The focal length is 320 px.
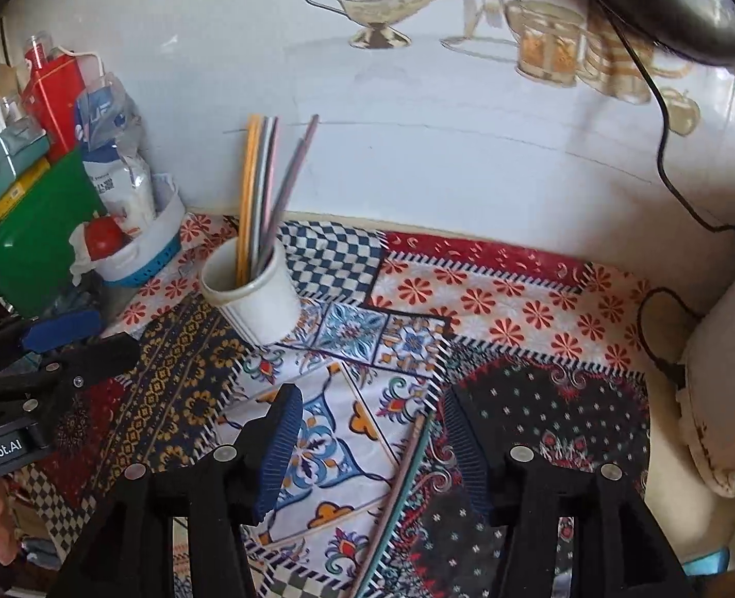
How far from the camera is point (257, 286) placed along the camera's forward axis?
0.272m

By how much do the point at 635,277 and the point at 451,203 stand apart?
24.8cm

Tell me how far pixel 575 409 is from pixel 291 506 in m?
0.285

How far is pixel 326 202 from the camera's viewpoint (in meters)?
0.389

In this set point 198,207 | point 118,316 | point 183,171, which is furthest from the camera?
point 198,207

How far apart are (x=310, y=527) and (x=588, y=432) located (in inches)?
10.85

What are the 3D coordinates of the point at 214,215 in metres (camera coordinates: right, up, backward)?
(-0.245, 0.136, -0.456)

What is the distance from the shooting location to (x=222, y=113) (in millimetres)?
315

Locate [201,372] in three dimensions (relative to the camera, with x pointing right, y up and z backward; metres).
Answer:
(-0.189, -0.082, -0.321)

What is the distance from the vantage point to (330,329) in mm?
345

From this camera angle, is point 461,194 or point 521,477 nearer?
point 521,477

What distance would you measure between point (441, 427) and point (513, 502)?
0.720 ft

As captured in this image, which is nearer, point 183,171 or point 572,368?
point 572,368

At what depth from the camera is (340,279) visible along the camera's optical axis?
381mm

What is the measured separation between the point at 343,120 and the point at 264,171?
9.6 cm

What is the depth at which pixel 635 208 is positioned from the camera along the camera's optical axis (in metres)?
0.232

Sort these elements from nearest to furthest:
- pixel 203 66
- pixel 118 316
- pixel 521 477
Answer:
pixel 521 477
pixel 203 66
pixel 118 316

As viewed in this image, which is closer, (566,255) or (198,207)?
(566,255)

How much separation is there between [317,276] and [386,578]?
334 millimetres

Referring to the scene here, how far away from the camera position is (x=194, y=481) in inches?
2.36

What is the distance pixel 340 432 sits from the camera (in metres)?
0.272

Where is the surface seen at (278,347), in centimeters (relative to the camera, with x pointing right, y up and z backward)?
(-9.8, -5.2, -33.7)

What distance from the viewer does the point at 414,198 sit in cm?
34.1
